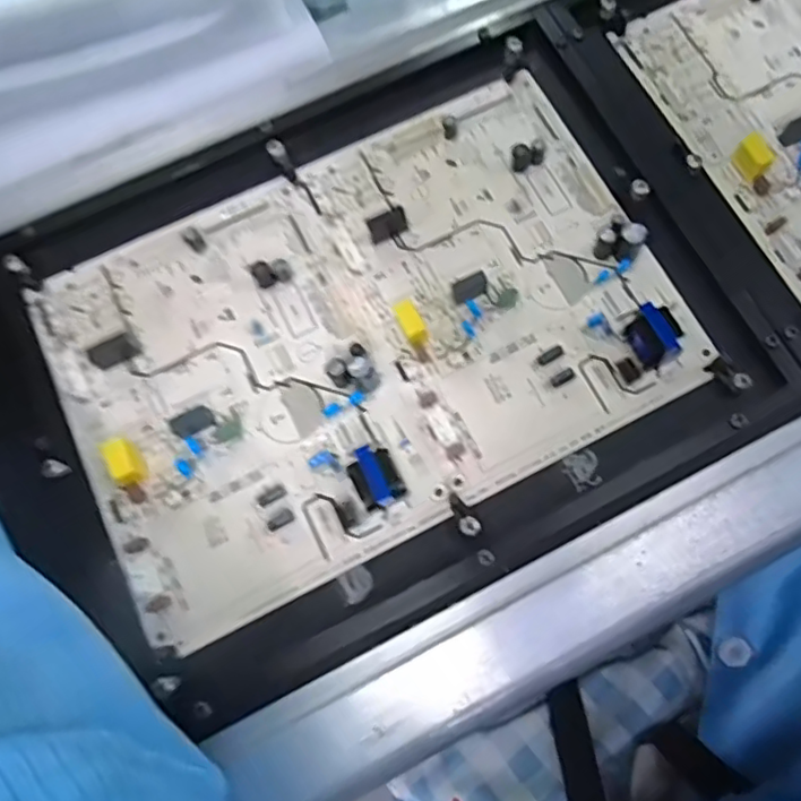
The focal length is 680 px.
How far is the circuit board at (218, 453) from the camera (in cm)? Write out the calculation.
Endpoints: (169, 227), (314, 589)
True size: about 18.4 cm
Size in pixels = sqrt((314 - 169)^2 + (589 - 227)^2) = 390 px
Depth = focal length * true size / size in pixels = 680 * 18.4 / 390 = 32.1 cm
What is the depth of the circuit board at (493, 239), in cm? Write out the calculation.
Endpoints: (424, 114), (593, 442)
True size: about 18.3 cm
Size in pixels = sqrt((593 - 424)^2 + (442 - 114)^2) = 369 px
Depth = focal length * true size / size in pixels = 680 * 18.3 / 369 = 33.7 cm
